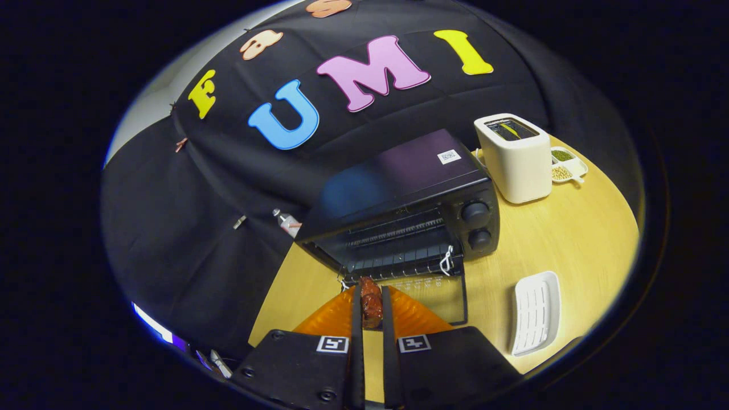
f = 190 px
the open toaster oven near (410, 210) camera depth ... 22 cm
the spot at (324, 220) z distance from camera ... 31 cm
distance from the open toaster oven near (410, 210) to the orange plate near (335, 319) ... 17 cm
